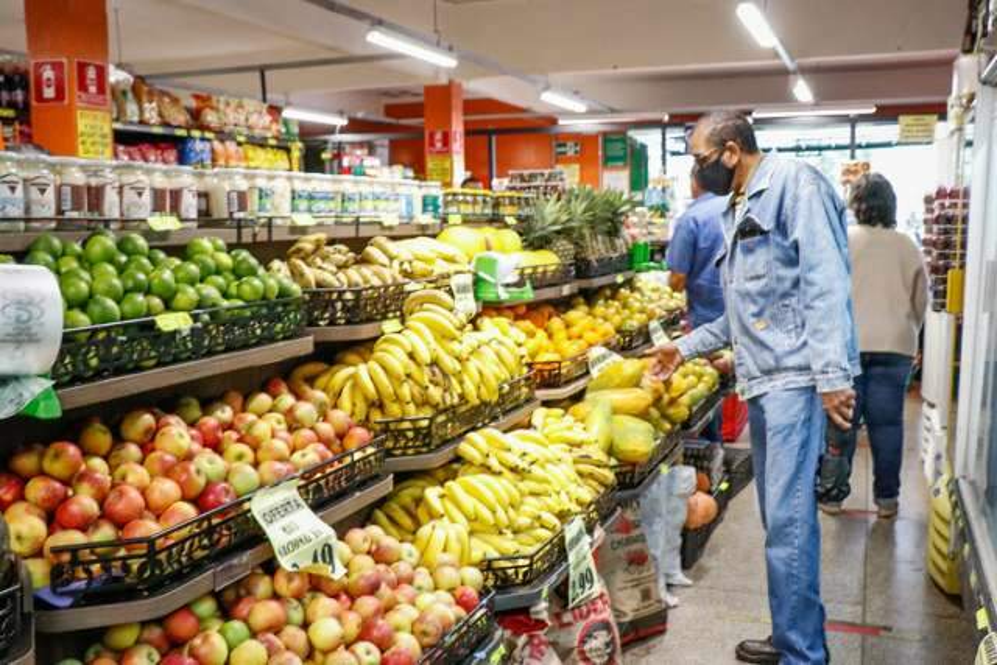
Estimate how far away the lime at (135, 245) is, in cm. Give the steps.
Edges: (117, 244), (149, 244)
Real span ≈ 8.2 cm
Apparent span = 149 − 117 = 32 px
Focal length ≈ 1010 px
Distance = focal length × real span ÷ apparent span = 1010 × 8.2 ÷ 32 = 258.8 cm
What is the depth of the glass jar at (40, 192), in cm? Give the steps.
Edges: (38, 155), (41, 228)
Real span ≈ 17.7 cm
Apparent span = √((41 − 38)² + (228 − 155)²) = 73 px
Distance = focal length × real span ÷ apparent span = 1010 × 17.7 ÷ 73 = 244.9 cm
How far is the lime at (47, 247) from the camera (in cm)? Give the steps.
Edges: (31, 243), (64, 250)
Real span ≈ 7.8 cm
Apparent span = √((64 − 31)² + (250 − 243)²) = 34 px
Distance = focal length × real span ÷ apparent span = 1010 × 7.8 ÷ 34 = 231.7 cm
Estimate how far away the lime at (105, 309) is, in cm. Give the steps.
Edges: (86, 309), (119, 309)
Real span ≈ 7.5 cm
Apparent span = 119 − 86 = 33 px
Distance = focal length × real span ÷ apparent span = 1010 × 7.5 ÷ 33 = 229.5 cm
